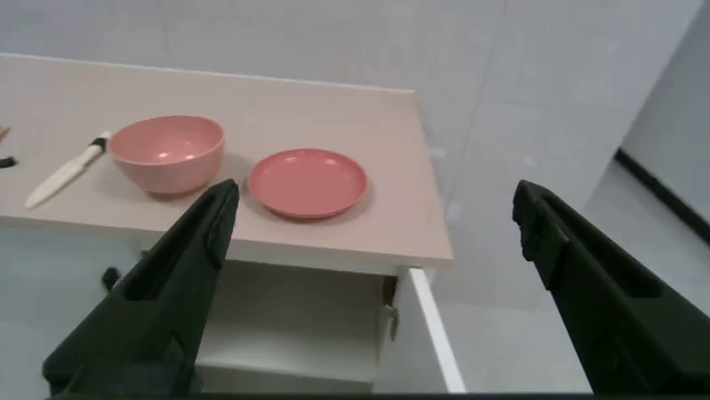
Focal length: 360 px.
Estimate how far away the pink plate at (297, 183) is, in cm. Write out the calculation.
Actual span ~ 16.6 cm
Endpoints: (249, 183), (366, 183)
Span in pixels = 366 - 249 = 117 px
Depth = focal length * actual span / span in pixels = 360 * 16.6 / 117 = 51.1 cm
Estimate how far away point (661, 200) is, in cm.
174.3
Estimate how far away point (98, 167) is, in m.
0.543
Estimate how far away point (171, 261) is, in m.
0.090
